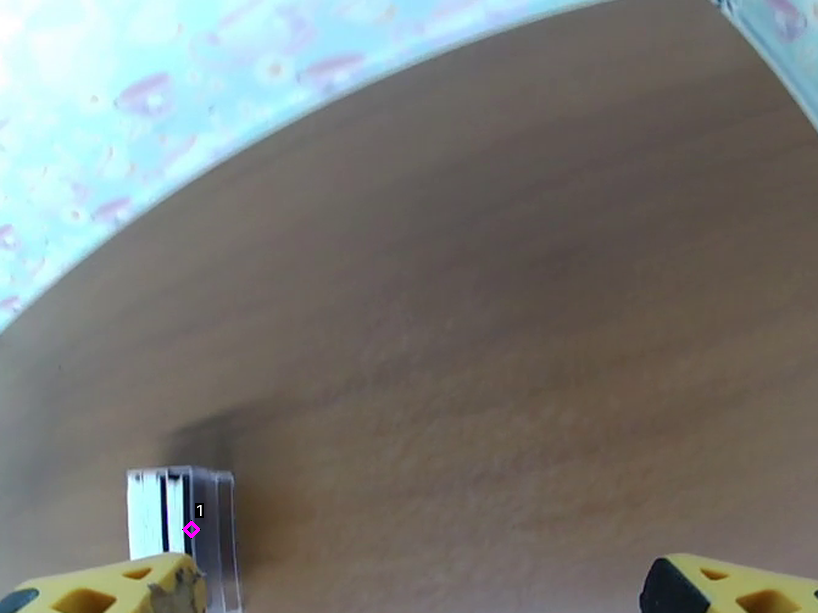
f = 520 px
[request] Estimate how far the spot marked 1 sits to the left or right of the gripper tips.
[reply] Left: 16.4 centimetres
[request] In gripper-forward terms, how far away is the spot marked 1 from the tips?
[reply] 12.7 centimetres
